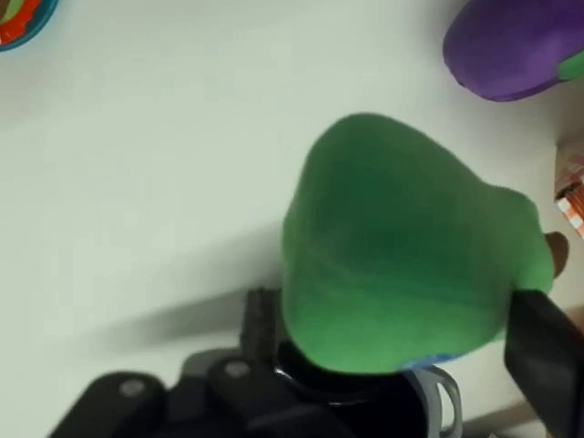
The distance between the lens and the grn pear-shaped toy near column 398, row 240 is 15cm.
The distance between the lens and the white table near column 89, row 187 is 41cm.
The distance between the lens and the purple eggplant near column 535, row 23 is 32cm.
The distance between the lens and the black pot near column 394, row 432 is 37cm.
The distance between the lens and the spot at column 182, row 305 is 44cm.
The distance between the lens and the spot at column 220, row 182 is 41cm.
